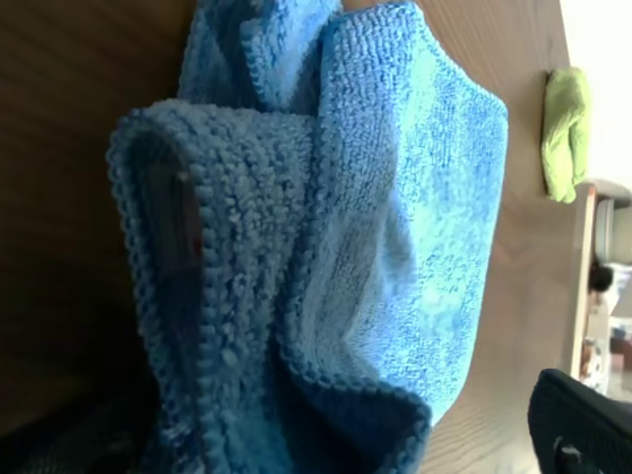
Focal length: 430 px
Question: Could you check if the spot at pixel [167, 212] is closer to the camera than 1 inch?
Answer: No

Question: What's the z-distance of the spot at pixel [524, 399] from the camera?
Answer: 20.7 inches

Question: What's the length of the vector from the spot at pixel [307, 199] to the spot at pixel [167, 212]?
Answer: 1.0 inches

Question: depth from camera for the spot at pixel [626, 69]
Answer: 24.7 inches

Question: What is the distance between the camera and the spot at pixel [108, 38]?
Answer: 3.5 inches

